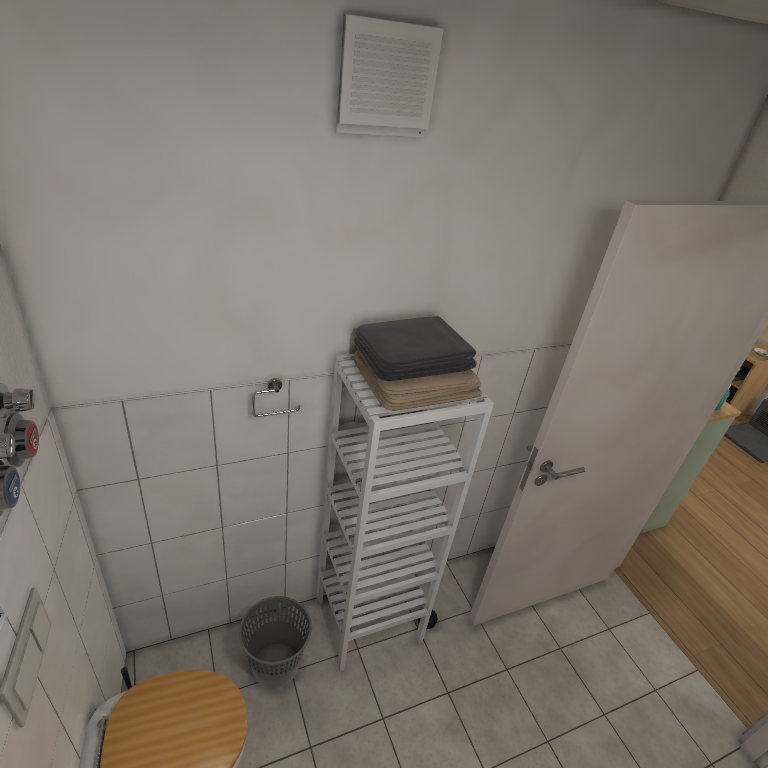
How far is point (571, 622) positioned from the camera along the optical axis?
257.9cm

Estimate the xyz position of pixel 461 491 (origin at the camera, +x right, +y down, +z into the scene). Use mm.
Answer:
(272, 377, 1832)

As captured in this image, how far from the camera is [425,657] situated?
7.705 ft

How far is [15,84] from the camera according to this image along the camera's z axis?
105.2cm

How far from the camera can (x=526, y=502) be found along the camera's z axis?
202.0 cm

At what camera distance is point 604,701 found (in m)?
2.284

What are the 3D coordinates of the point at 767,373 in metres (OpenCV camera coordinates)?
(2.998, -0.082, 4.081)

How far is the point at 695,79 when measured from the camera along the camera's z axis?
1658 mm

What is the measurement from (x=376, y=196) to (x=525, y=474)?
1131mm

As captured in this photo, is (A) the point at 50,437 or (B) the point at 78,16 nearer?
(B) the point at 78,16

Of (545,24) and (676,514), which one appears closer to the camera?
(545,24)

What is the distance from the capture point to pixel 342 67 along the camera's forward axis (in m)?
1.232

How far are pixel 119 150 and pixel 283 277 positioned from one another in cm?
50.1

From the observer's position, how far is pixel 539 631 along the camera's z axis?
2519mm

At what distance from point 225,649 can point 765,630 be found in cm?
267.7

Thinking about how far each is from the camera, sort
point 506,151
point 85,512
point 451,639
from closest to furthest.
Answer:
point 506,151 → point 85,512 → point 451,639

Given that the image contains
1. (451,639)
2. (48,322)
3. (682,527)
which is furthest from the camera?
(682,527)

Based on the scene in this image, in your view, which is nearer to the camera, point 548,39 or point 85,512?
point 548,39

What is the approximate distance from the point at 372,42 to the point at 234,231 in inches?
22.23

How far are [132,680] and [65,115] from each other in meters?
2.078

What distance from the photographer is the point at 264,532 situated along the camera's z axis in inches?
83.05

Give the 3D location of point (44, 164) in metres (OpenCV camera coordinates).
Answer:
(-0.745, -0.482, 1.145)

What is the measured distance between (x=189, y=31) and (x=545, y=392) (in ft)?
5.918
